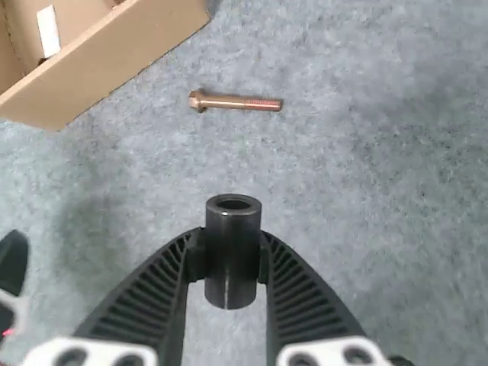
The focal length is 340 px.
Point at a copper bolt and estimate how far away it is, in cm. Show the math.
Position in the image: (235, 101)
Edges: (188, 101), (283, 101)
Size in the image = 283 - 188 = 95 px
Real size ≈ 7.8 cm
Depth = focal length · real size / size in the image = 340 · 7.8 / 95 = 27.9 cm
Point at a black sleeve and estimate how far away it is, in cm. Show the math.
Position in the image: (232, 252)
Edges: (231, 309), (233, 194)
Size in the image = √((233 - 231)² + (309 - 194)²) = 115 px
Real size ≈ 4.0 cm
Depth = focal length · real size / size in the image = 340 · 4.0 / 115 = 11.8 cm
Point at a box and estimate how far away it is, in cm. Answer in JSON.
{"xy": [99, 57], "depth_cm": 27.4}
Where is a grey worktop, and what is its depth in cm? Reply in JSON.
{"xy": [381, 152], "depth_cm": 25.8}
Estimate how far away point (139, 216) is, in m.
0.303
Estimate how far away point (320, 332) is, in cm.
8.0
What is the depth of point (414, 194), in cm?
25.0
